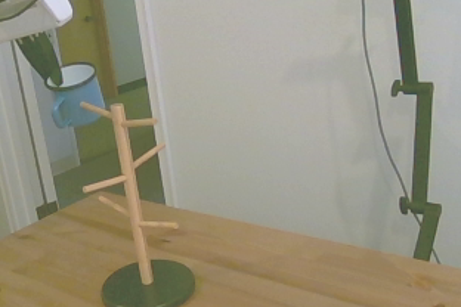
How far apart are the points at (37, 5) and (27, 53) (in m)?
0.113
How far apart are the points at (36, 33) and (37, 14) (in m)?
0.048
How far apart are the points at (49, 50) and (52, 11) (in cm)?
10.6
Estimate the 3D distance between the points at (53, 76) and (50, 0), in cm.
14.8
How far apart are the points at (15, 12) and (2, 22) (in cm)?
4.2
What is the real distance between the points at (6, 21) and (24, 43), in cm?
4.5
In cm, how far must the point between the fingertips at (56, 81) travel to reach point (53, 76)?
2.1
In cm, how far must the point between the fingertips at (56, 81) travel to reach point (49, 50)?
5.8
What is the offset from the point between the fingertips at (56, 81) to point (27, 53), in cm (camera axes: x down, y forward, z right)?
-4.4, -2.6, -4.3
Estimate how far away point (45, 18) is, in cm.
88.4
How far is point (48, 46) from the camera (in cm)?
95.2
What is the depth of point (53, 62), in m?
0.966
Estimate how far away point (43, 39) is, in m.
0.943
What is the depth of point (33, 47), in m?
0.946
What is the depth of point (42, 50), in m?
0.941
